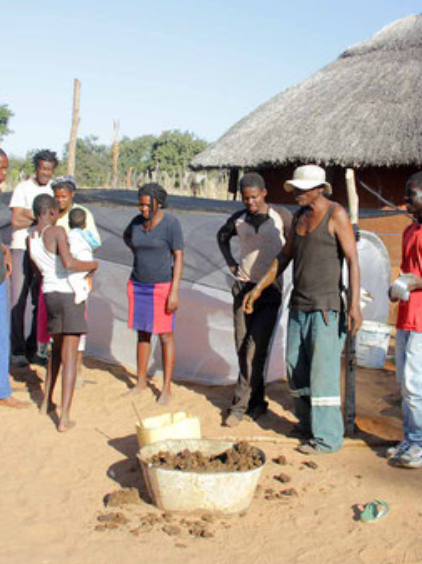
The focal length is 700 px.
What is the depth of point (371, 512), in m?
3.66
